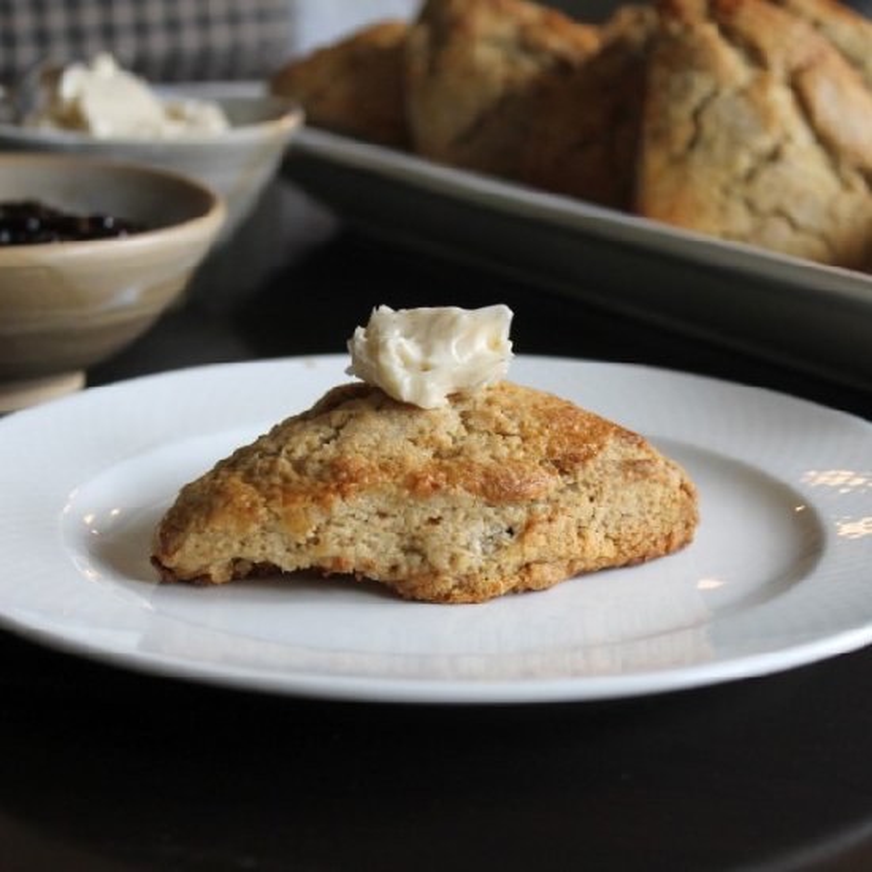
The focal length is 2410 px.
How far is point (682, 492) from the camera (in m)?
0.499
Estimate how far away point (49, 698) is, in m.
0.450
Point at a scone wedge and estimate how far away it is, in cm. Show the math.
Pixel: (433, 497)
Edges: (162, 520), (690, 487)
Size in pixels = √((690 − 162)² + (520 − 487)²) = 529 px
True size ≈ 10.5 cm
Depth = focal length × true size ÷ size in pixels = 2410 × 10.5 ÷ 529 = 47.8 cm
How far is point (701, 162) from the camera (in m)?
0.656
